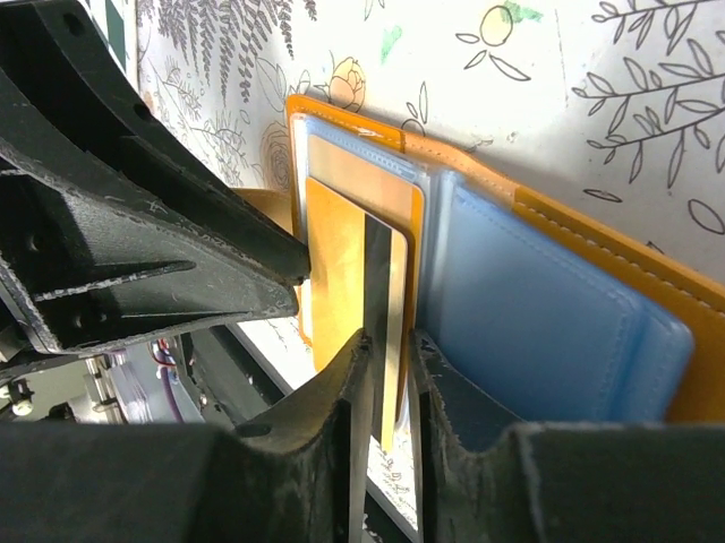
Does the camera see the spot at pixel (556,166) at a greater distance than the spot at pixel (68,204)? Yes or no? no
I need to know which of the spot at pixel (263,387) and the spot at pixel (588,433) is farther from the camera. the spot at pixel (263,387)
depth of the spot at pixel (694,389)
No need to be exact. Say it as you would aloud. eight centimetres
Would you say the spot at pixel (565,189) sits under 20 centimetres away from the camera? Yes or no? yes
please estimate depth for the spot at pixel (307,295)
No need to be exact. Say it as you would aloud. nineteen centimetres
